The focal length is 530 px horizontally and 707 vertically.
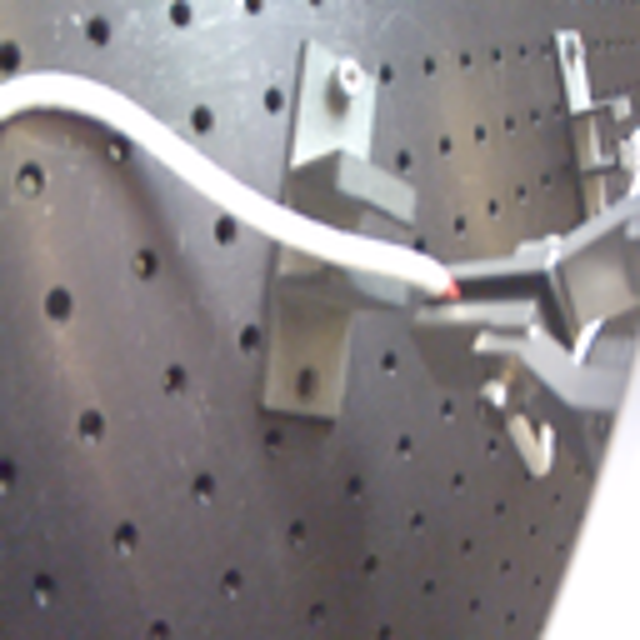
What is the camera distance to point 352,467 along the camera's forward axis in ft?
0.56

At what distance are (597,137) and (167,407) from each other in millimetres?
278

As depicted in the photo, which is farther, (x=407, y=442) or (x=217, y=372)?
(x=407, y=442)

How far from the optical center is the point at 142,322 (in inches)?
5.11

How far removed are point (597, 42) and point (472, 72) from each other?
15.4 cm

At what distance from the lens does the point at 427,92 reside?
0.630 feet

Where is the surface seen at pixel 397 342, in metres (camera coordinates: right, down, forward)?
(0.025, 0.005, 0.183)

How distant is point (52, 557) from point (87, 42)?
9.9 centimetres

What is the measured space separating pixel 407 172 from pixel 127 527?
12.9 cm

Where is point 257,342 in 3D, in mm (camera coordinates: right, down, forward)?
(-20, 4, 154)

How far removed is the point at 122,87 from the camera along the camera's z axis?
125 mm

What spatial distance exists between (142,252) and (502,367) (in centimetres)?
9.4

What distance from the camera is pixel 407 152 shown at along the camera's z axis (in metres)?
0.19

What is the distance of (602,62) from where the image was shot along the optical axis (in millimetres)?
296

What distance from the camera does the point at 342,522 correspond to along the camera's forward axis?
0.17 m

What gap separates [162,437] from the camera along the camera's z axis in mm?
133

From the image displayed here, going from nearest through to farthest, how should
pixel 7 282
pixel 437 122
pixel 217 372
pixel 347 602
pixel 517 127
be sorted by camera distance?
pixel 7 282, pixel 217 372, pixel 347 602, pixel 437 122, pixel 517 127

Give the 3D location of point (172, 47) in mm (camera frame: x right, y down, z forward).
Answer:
(-42, -57, 133)

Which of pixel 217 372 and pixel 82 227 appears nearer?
pixel 82 227

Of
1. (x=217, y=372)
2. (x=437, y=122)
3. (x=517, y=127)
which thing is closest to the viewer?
(x=217, y=372)

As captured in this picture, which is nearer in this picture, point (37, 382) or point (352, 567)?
point (37, 382)

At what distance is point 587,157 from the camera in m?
0.27

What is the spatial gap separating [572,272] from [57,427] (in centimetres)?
12.4
